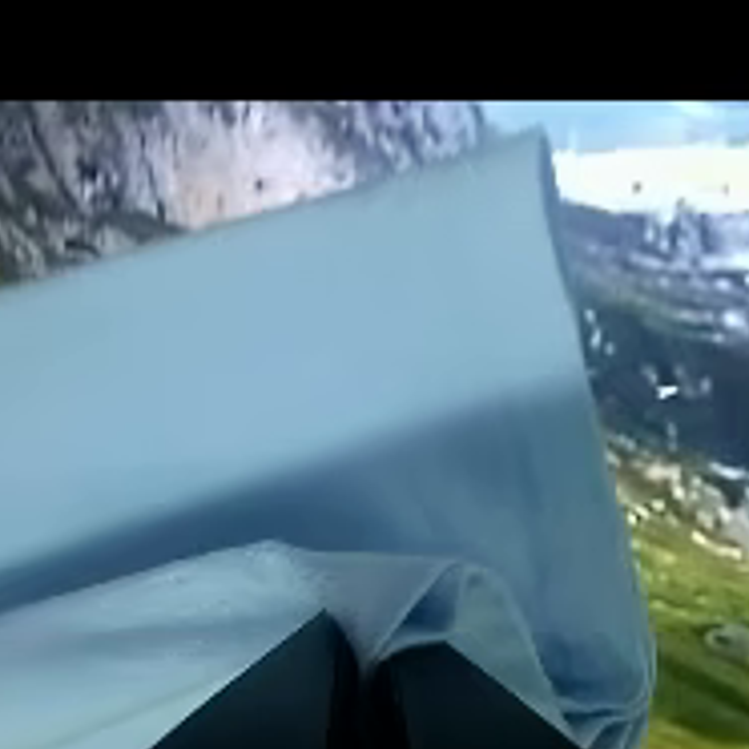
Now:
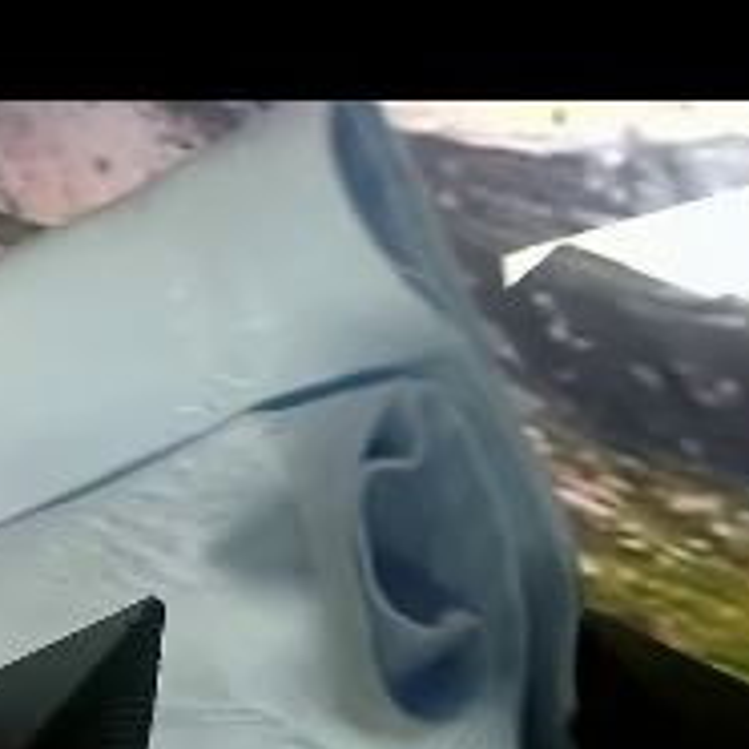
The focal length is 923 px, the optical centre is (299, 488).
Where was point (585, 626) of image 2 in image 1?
on the gripper
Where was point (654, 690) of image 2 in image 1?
on the gripper
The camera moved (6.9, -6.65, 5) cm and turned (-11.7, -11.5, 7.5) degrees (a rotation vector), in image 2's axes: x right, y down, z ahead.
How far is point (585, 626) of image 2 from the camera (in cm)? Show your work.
Match in image 1: it moves with the camera, so can't triangulate
Estimated depth ≈ 15.3 cm
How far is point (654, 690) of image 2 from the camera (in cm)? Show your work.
Match in image 1: it moves with the camera, so can't triangulate
Estimated depth ≈ 12.7 cm
